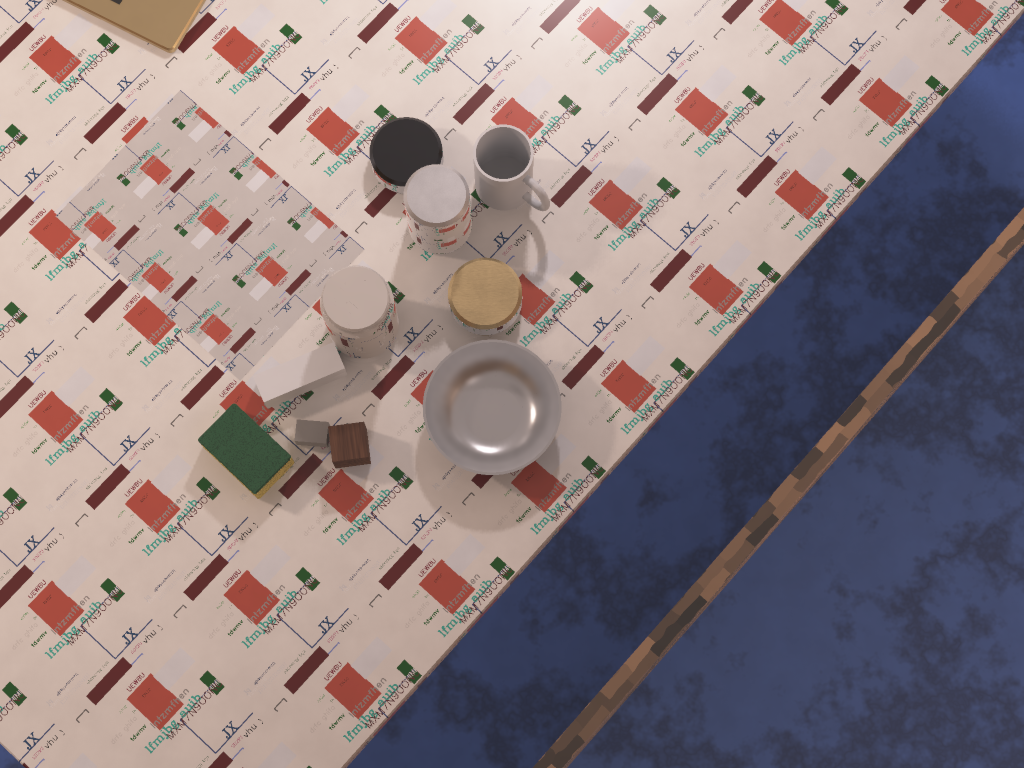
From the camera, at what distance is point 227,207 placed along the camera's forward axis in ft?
7.384

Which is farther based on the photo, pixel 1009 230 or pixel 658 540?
pixel 658 540

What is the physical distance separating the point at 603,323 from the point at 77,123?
665 mm

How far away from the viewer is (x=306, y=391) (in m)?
2.197

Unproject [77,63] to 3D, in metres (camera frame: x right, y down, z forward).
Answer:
(-0.517, -0.381, 2.292)

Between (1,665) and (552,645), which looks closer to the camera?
(1,665)

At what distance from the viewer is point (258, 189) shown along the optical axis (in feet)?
7.401

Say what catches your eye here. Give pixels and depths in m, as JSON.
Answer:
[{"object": "mug", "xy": [506, 169], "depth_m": 2.256}]

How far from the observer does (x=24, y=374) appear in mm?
2206

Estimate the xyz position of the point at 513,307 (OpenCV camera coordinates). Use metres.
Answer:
(0.002, -0.087, 2.186)

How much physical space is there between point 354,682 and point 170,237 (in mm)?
560

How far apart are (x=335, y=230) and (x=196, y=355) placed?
217 mm

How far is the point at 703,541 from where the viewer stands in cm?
296.7

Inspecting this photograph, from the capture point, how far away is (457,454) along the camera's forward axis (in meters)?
2.160

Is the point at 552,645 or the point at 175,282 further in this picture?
the point at 552,645

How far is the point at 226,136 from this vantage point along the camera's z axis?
7.450 ft

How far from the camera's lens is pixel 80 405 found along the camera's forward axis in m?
2.198

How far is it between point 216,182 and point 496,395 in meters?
0.417
